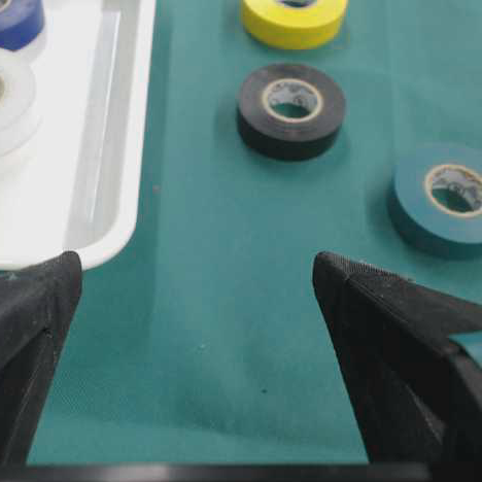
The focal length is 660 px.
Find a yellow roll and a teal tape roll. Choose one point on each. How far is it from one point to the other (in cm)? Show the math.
Yellow roll: at (291, 25), depth: about 44.6 cm
Teal tape roll: at (454, 201), depth: about 39.3 cm
Gap across the image: about 15.1 cm
Depth gap = 44.6 - 39.3 = 5.3 cm
Distance = sqrt(gap across the image^2 + depth gap^2) = sqrt(15.1^2 + 5.3^2) = 16.0 cm
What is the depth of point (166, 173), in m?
0.395
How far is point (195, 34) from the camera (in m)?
0.464
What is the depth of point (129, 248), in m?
0.364
